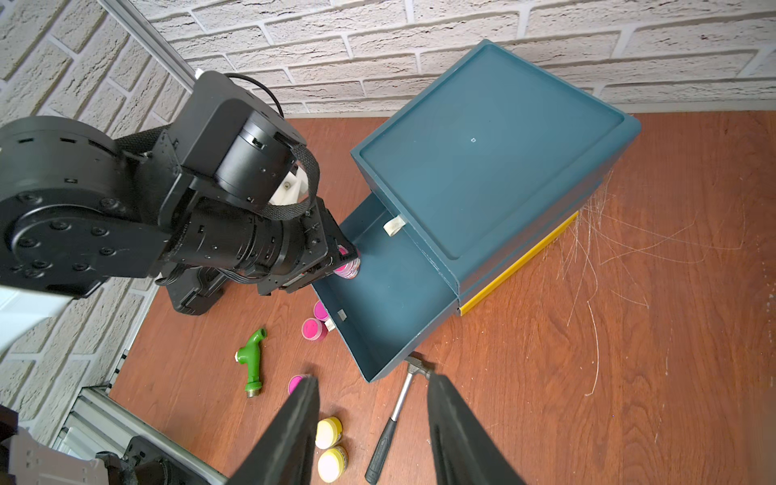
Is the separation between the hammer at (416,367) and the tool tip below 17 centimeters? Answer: no
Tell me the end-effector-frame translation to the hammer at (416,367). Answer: 6.0 centimeters right; 25.2 centimeters down; 21.8 centimeters forward
